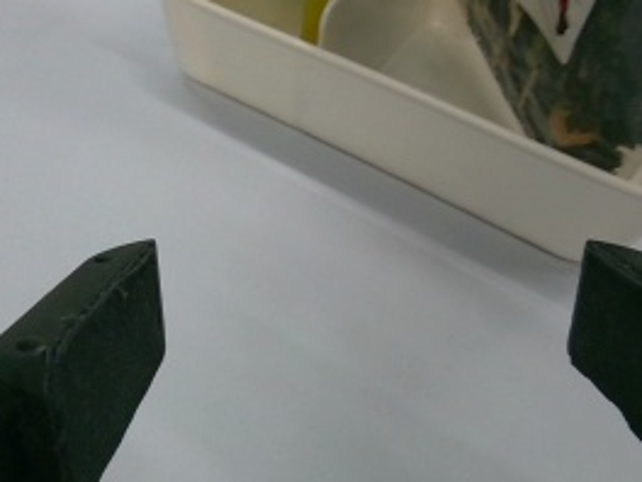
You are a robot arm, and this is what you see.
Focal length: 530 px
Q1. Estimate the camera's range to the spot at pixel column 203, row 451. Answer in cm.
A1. around 15.0 cm

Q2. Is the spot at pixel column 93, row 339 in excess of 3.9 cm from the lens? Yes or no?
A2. yes

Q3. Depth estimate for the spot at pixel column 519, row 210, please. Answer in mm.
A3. around 193 mm

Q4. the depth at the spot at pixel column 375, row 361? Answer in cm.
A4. around 17.3 cm

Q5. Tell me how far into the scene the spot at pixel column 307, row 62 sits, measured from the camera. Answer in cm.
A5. around 19.4 cm

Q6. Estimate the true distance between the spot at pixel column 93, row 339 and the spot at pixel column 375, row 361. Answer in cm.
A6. around 11.6 cm

